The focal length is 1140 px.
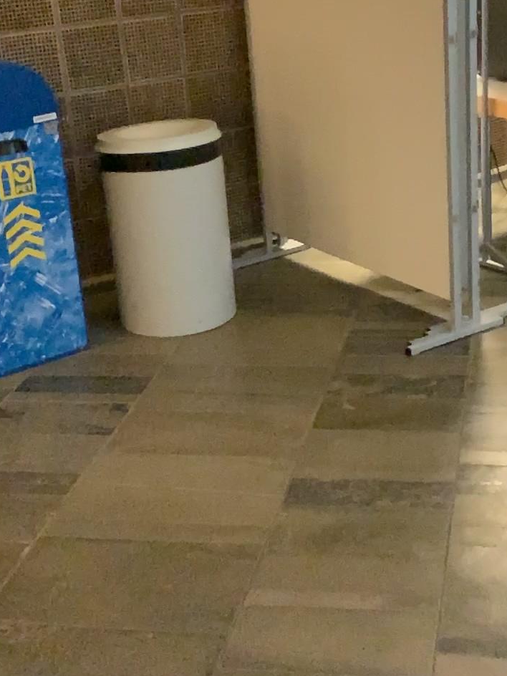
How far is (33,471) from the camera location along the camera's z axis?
3346mm

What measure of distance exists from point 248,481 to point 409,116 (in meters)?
1.43

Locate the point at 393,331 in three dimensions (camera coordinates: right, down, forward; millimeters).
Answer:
(495, -23, 4037)

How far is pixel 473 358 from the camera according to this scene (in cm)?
379

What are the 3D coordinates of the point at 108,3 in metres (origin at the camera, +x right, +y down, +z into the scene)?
(-0.56, -1.30, 4.39)

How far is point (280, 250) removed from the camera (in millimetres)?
4828

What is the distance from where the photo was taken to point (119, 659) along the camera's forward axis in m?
2.52

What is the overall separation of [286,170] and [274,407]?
140cm

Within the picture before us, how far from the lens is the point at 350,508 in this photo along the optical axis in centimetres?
302

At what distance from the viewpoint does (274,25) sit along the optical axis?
14.5 feet

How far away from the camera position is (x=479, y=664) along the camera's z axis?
239 cm

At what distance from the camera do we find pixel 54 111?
4322 mm

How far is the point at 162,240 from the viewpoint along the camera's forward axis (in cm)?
408

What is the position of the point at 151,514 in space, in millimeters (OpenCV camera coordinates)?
(-267, 462, 3075)
